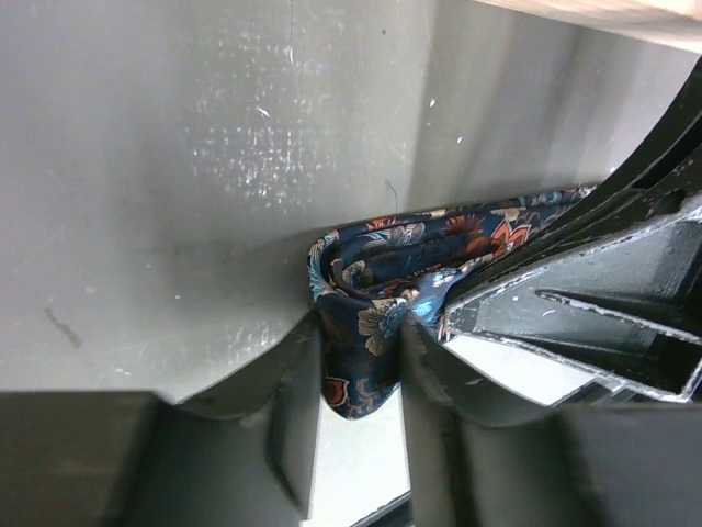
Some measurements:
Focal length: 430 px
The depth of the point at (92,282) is 10.9 centimeters.
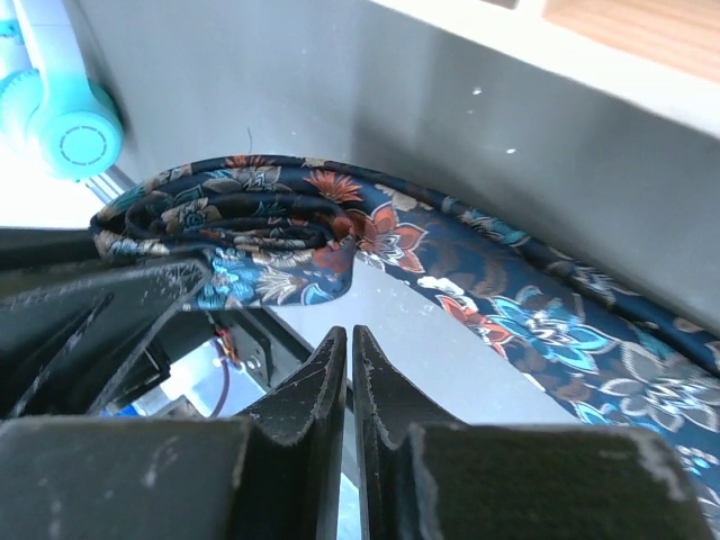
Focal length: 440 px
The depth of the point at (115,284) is 14.8 centimeters.
